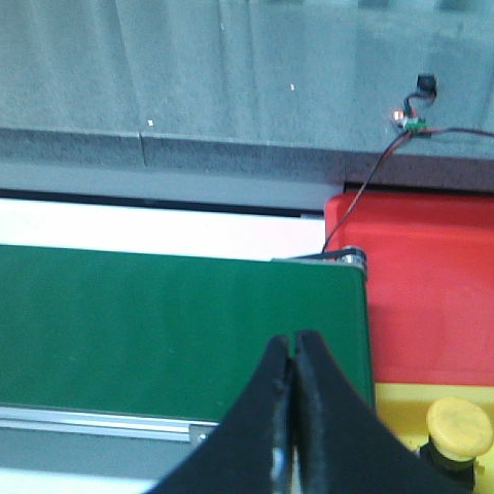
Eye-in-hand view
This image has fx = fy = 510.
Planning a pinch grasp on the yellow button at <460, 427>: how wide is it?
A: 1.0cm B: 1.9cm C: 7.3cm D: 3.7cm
D: 3.7cm

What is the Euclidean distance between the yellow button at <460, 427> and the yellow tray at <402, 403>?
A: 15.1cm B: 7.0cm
B: 7.0cm

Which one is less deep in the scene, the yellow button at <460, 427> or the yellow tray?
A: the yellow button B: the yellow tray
A: the yellow button

